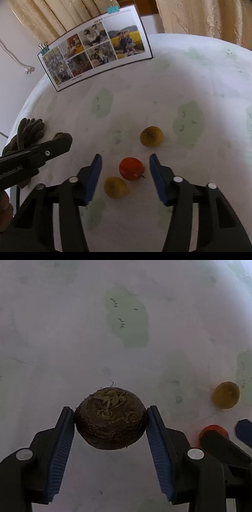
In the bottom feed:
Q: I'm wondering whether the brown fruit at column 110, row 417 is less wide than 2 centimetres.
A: No.
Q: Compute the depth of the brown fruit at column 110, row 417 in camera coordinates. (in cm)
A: Roughly 10.9 centimetres.
